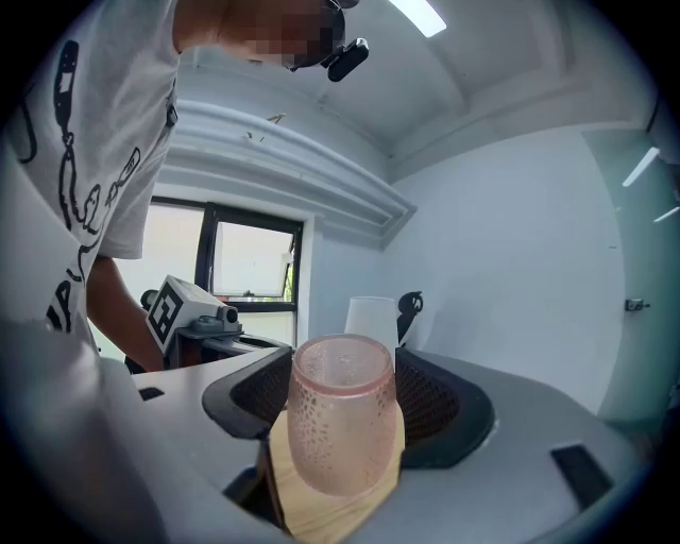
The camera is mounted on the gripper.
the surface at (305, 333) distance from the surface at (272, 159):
142 centimeters
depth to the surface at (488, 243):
106 centimeters
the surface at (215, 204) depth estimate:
113 centimeters
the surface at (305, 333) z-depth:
136 centimeters
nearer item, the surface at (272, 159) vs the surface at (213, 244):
the surface at (272, 159)
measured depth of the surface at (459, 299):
123 centimeters
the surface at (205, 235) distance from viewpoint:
112 centimeters
